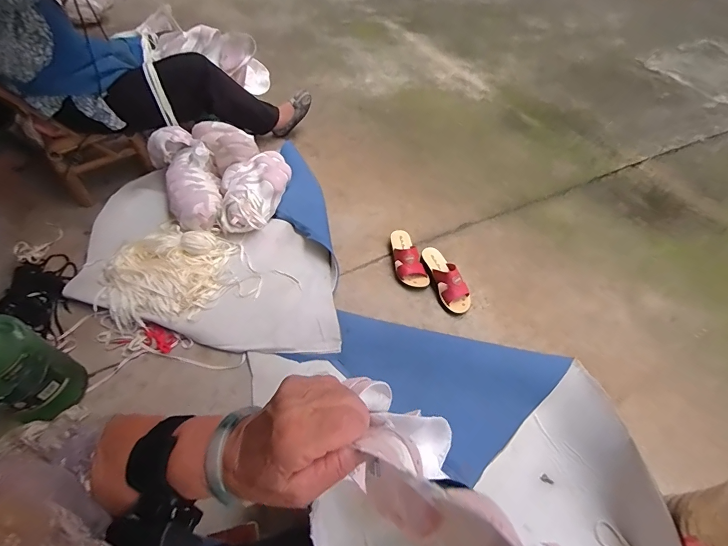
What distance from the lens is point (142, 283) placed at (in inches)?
41.02

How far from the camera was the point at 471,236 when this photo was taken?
1.276 meters

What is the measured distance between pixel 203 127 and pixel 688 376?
1.570 meters

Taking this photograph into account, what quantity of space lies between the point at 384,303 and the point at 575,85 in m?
1.951

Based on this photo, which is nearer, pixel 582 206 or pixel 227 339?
pixel 227 339

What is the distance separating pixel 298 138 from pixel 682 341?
1.516 meters

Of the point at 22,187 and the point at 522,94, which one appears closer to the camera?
the point at 22,187

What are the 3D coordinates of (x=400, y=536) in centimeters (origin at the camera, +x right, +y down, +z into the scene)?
(3.5, 25.8, 36.9)

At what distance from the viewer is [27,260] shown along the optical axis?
1.136m

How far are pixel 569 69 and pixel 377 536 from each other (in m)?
2.713

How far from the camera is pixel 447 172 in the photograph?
1460 millimetres

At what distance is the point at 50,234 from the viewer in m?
1.258

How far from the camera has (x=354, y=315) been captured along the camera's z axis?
1.016 m

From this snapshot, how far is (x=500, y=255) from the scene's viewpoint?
4.008 ft

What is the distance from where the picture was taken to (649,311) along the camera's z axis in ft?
3.716

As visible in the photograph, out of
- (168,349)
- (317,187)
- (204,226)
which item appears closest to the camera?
(168,349)

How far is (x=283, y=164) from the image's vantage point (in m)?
1.282

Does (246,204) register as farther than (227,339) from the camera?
Yes

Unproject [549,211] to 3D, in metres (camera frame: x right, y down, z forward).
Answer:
(0.685, -0.227, 1.393)

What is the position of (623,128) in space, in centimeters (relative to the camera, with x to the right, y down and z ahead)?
(125.6, -70.1, 182.8)

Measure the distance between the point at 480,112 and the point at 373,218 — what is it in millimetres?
919

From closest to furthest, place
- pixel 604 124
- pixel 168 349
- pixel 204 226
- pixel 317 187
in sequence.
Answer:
pixel 168 349 → pixel 204 226 → pixel 317 187 → pixel 604 124

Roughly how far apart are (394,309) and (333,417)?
2.882ft
